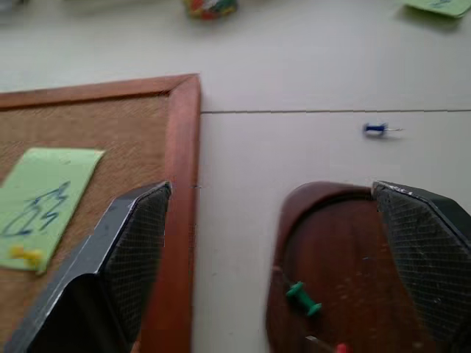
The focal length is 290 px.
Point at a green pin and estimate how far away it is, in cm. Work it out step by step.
Location: (303, 299)
Edges: (291, 286), (316, 311)
Span in the image = sqrt((316 - 291)**2 + (311 - 286)**2) = 35 px
Actual span ~ 1.3 cm
Depth = focal length * actual span / span in the image = 290 * 1.3 / 35 = 10.8 cm
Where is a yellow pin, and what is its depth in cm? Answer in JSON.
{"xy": [26, 254], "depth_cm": 14.0}
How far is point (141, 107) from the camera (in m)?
0.199
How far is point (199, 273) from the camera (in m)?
0.128
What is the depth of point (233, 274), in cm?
12.7
